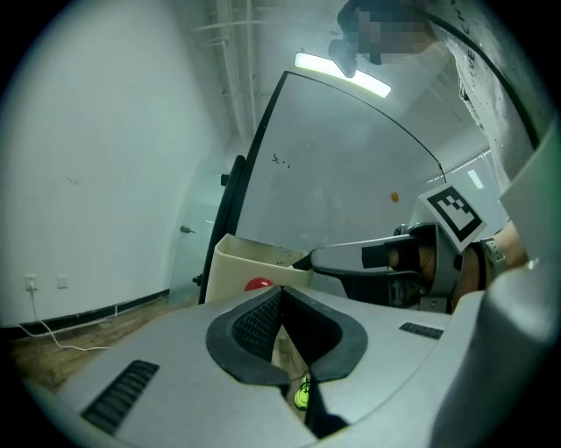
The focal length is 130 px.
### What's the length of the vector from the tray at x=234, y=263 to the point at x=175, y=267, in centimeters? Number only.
210.7

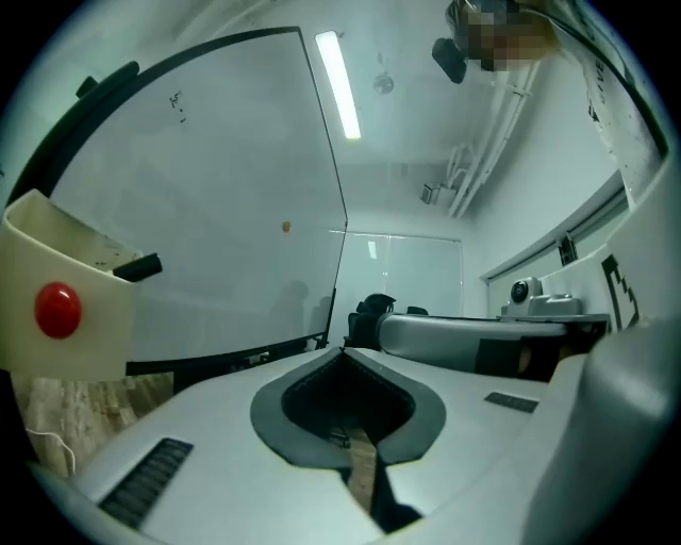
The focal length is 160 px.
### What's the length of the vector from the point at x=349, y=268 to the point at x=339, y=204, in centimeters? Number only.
152.5

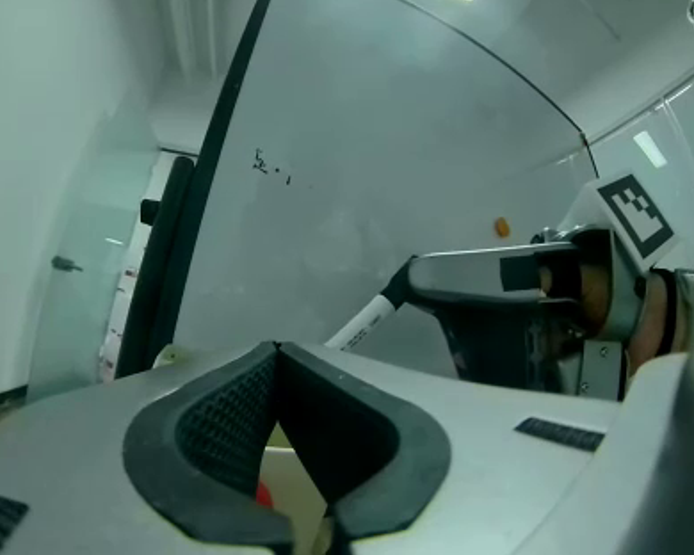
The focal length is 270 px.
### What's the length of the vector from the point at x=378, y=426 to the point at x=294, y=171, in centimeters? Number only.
25.1

